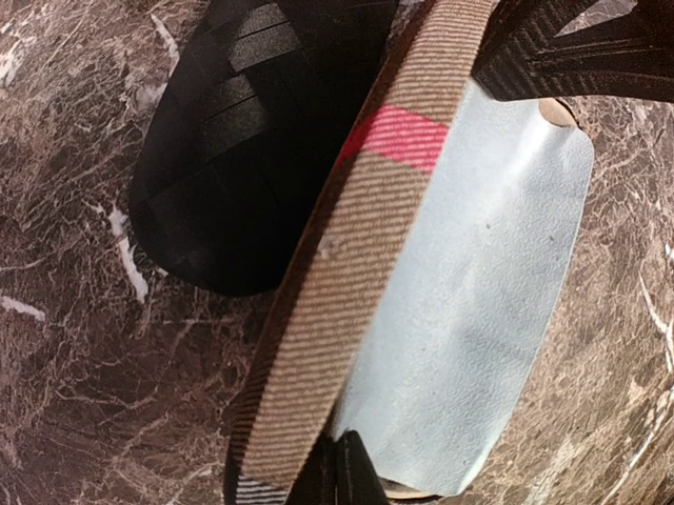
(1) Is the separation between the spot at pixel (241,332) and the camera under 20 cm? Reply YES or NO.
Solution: YES
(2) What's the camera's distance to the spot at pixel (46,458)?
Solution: Approximately 12.0 cm
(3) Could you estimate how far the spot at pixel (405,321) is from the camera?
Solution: Approximately 10.6 cm
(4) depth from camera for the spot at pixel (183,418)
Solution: Approximately 12.4 cm
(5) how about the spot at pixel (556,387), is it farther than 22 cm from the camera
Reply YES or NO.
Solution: NO
